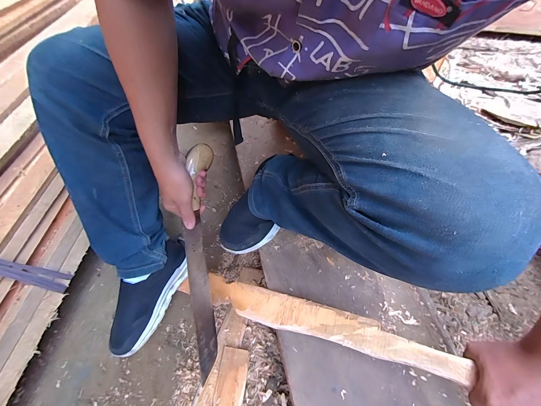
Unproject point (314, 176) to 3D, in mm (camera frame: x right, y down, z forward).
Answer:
(57, -34, 312)

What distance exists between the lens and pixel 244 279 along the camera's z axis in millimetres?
684

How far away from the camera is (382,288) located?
477mm

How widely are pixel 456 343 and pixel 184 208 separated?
1.952ft

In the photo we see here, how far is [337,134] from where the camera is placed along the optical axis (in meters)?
0.272

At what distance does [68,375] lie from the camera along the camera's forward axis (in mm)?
482

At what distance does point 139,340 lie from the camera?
1.644ft

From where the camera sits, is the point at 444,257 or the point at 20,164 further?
the point at 20,164

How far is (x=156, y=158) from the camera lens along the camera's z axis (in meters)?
0.337

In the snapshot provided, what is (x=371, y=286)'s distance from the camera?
481 mm

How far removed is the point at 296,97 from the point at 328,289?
360mm

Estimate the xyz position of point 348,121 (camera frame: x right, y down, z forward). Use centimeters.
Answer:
(8.6, -8.9, 26.5)

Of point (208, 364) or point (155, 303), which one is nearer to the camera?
point (208, 364)

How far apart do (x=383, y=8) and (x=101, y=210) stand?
1.603 ft

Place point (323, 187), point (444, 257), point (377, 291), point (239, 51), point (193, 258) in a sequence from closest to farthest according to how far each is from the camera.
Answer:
point (444, 257) < point (323, 187) < point (239, 51) < point (193, 258) < point (377, 291)

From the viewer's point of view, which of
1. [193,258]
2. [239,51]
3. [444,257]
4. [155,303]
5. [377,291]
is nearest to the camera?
[444,257]

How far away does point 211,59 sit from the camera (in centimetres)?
39.9

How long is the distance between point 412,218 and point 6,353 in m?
0.614

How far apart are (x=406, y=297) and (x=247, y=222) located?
347 millimetres

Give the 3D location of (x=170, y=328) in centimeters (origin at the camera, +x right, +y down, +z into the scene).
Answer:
(-24.1, 30.3, 58.3)

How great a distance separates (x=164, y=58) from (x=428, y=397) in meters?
0.624

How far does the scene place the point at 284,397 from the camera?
1.691 feet
